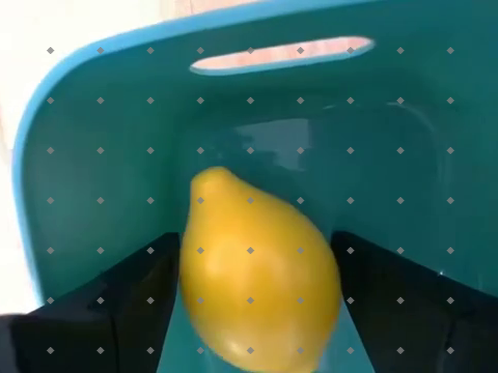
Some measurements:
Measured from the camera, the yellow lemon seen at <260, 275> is 0.081 m away.
